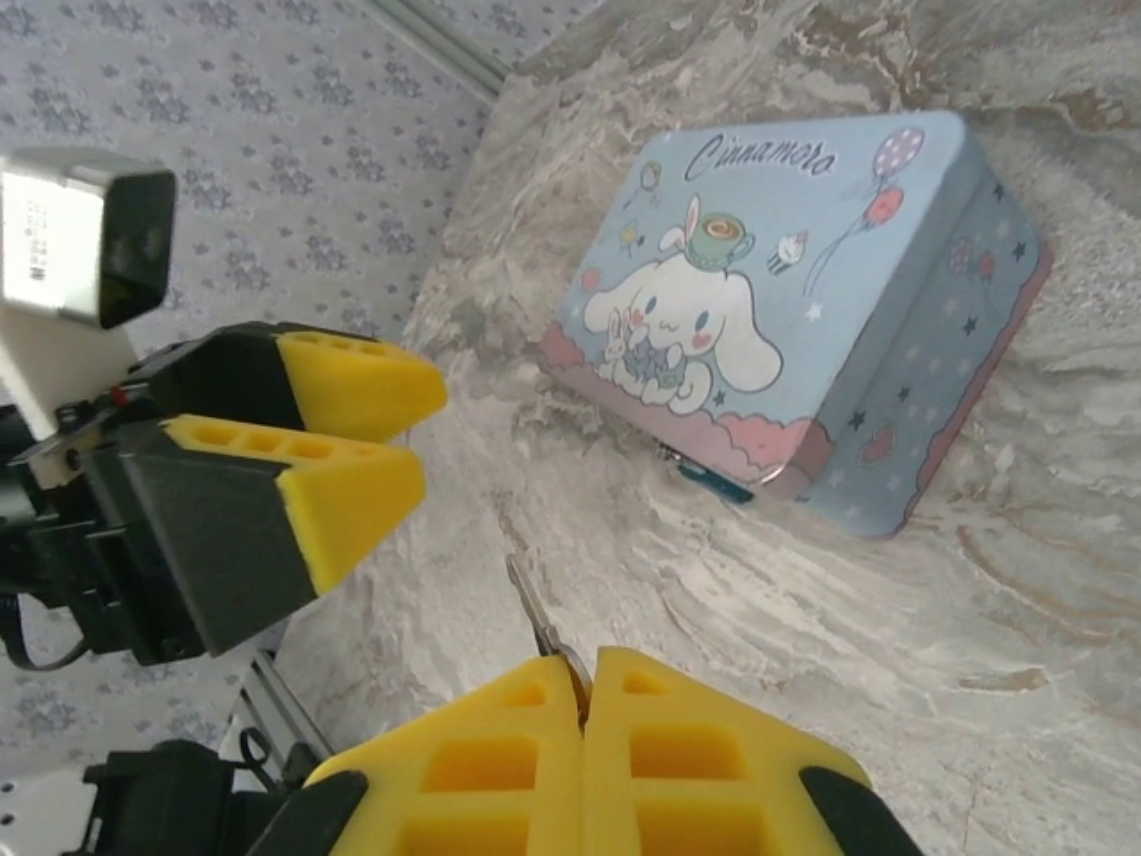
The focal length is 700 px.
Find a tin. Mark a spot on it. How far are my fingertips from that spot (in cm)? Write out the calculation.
Where the fingertips would meet: at (580, 692), depth ≈ 9.3 cm
Tin: at (803, 304), depth ≈ 22.3 cm
Forward = object depth − fingertip depth = 22.3 − 9.3 = 13.0 cm
Right of the fingertips ≈ 7.3 cm
Down from the fingertips ≈ -7.6 cm
Straight-line distance = √(forward² + right² + down²) = √(13.0² + 7.3² + (-7.6)²) = 16.7 cm
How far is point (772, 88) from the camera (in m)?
0.407
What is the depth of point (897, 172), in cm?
21.2
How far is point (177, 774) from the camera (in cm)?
41.5
